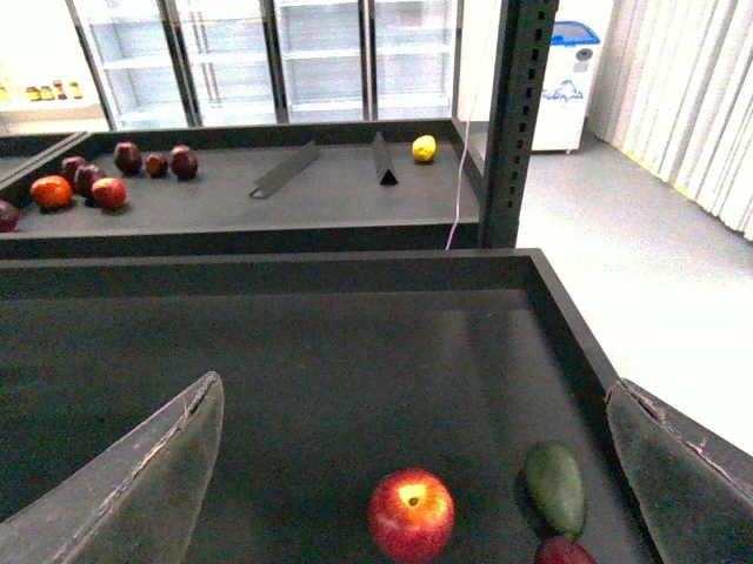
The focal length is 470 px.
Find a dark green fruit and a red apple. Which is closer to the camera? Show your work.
Dark green fruit: pixel (550, 472), depth ≈ 47.4 cm
Red apple: pixel (412, 508), depth ≈ 42.6 cm
Depths: 42.6 < 47.4
Closer: red apple
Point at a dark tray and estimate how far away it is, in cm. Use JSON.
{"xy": [367, 364], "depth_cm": 67.8}
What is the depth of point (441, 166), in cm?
132.5
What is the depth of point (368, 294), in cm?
82.5
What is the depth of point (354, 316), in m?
0.77
